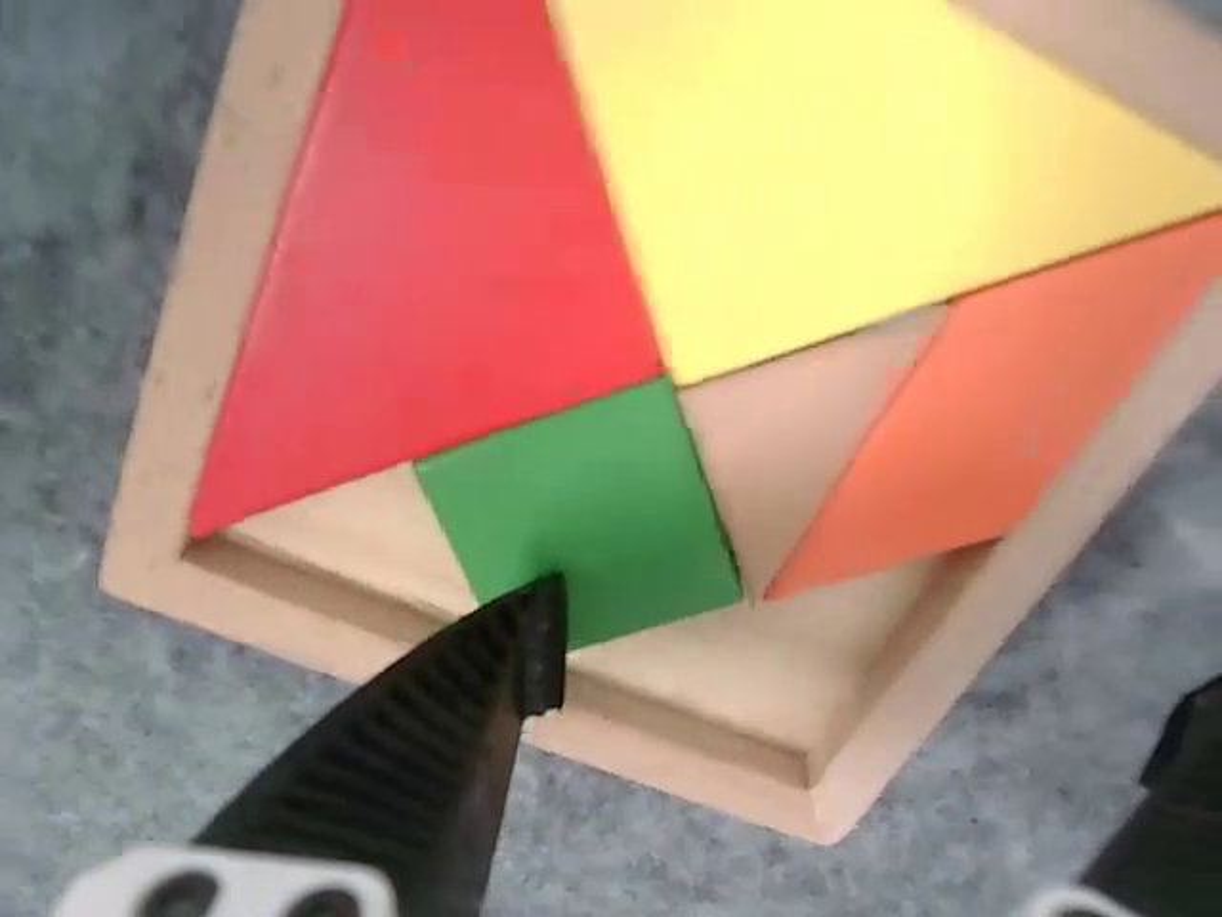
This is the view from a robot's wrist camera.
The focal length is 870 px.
[request] Quick check: the green square at (583, 505) wider than 5 cm?
[A] Yes [B] No
[reply] [B] No
[request] depth from camera for the wooden tray at (174, 554)
[A] 25 cm [B] 12 cm [C] 51 cm
[reply] [B] 12 cm
[request] how far the wooden tray at (174, 554) from the green square at (583, 505)
[A] 3 cm [B] 6 cm
[reply] [B] 6 cm
[request] What's the camera's distance to the green square at (583, 505)?
[A] 3 cm [B] 8 cm [C] 5 cm [D] 12 cm
[reply] [D] 12 cm
